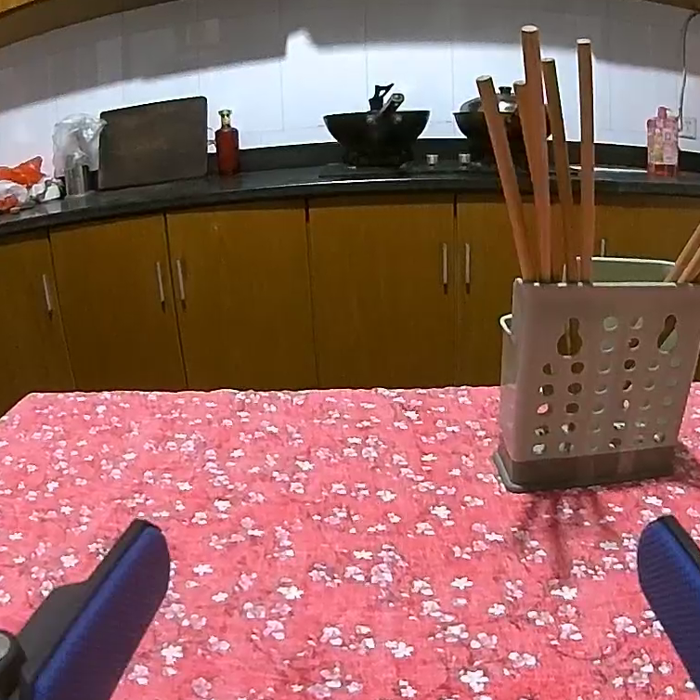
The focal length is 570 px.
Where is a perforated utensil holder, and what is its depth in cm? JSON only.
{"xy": [595, 363], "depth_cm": 34.1}
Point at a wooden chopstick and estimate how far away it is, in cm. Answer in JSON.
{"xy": [498, 149], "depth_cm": 26.2}
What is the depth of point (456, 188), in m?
1.416
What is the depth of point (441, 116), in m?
1.864
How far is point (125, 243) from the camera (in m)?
1.389
